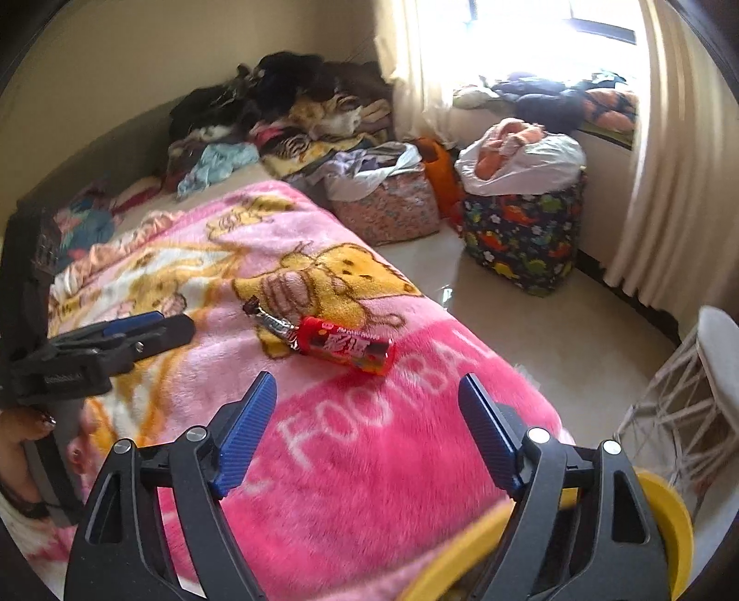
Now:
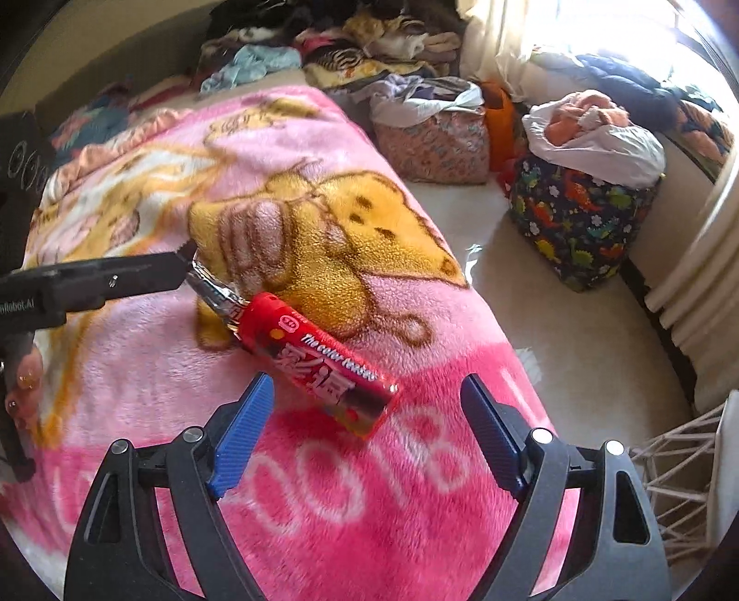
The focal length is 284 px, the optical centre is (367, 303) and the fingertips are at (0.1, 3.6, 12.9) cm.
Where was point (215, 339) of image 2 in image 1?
[278, 352]
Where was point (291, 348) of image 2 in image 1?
[332, 336]
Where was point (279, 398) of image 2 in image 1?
[328, 371]
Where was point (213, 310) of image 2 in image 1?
[275, 335]
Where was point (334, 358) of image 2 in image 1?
[356, 334]
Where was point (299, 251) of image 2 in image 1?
[319, 295]
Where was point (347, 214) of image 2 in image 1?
[340, 271]
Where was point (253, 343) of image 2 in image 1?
[308, 344]
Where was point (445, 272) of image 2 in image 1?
[406, 291]
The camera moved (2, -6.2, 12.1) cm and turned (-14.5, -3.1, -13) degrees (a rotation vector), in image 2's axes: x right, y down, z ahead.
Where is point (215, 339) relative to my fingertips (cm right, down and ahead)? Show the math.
In image 1: (278, 352)
Lens distortion: too large to triangulate
Depth ≈ 15.8 cm
Right of the camera ≈ -9.5 cm
Down from the camera ≈ 2.2 cm
From the fingertips = (right, down, depth) − fingertips = (-9.5, 2.2, 15.8) − (0.1, 3.6, 12.9) = (-9.6, -1.4, 2.9) cm
Between the fingers? no
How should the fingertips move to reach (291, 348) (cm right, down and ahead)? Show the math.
In image 1: (332, 336)
Lens distortion: small
Without the rotation = (332, 336) rotated by (14.5, 3.1, 13) degrees = (349, 257)
Shift in y = 257 − 348 = -91 px
Pixels from centre = 257 − 303 = -46 px
Depth = (focal length × move down − pixels from centre × move ahead) ÷ shift = (284 × (-6.2) − (-46) × 12.1) ÷ (-91) = (-1760.8 − (-556.6)) ÷ (-91) = -1204.2 ÷ (-91) = 13.2 cm
Right of the camera ≈ -3.7 cm
Down from the camera ≈ 2.2 cm
From the fingertips = (right, down, depth) − fingertips = (-3.7, 2.2, 13.2) − (0.1, 3.6, 12.9) = (-3.8, -1.4, 0.3) cm
Between the fingers? maybe
